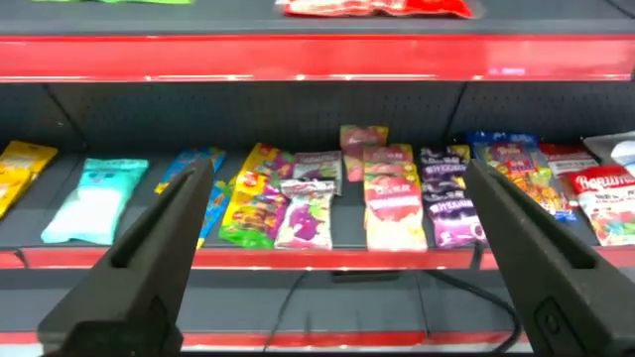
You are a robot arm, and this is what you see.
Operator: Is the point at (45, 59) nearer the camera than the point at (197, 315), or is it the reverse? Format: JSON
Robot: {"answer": "point at (45, 59)"}
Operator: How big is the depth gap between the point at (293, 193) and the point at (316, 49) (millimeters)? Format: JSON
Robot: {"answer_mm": 354}
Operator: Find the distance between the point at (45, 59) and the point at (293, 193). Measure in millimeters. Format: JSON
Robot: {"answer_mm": 423}
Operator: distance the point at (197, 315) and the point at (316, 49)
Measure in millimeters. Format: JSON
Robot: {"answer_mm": 840}
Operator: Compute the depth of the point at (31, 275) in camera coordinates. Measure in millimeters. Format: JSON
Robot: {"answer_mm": 972}
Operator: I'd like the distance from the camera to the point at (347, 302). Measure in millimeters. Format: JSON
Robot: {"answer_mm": 934}
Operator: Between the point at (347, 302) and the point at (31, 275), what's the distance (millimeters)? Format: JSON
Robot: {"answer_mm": 935}
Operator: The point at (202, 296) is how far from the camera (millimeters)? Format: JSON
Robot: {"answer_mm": 935}
